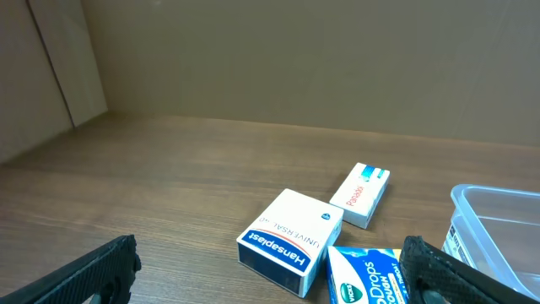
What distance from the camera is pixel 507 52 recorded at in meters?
0.479

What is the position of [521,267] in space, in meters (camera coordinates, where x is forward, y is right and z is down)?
(0.295, 0.272, 0.124)

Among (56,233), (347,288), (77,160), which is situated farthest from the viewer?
(77,160)

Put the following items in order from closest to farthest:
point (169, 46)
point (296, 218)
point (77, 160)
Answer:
point (296, 218), point (77, 160), point (169, 46)

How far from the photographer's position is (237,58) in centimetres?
57.1

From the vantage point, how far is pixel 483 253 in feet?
0.621

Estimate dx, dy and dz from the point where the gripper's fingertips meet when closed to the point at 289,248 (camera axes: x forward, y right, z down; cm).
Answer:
(17.4, 1.9, 6.1)

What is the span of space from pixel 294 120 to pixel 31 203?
476 millimetres

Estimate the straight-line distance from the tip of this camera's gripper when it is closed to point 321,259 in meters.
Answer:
0.202

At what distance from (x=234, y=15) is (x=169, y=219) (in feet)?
1.313

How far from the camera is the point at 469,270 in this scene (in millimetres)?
68

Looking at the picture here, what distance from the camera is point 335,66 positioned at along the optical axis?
544 millimetres

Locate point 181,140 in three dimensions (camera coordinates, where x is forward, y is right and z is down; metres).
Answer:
(0.552, -0.180, -0.025)

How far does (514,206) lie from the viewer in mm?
259

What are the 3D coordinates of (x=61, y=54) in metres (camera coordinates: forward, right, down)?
(0.546, -0.424, -0.198)

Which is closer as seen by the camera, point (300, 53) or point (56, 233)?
point (56, 233)

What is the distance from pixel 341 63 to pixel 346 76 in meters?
0.028

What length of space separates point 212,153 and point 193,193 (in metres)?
0.121

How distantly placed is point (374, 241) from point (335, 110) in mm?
327

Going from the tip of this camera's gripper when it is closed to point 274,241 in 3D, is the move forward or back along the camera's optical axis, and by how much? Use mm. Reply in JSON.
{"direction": "forward", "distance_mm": 183}

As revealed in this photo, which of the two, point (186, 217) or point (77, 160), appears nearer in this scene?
point (186, 217)

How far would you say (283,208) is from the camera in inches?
12.72

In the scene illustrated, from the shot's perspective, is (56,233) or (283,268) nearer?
(283,268)

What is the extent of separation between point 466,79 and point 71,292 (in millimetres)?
635

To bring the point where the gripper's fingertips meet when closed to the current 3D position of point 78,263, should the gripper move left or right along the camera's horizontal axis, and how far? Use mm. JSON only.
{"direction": "left", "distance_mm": 49}

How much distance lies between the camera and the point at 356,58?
0.530m

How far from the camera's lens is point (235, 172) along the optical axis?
1.489 feet
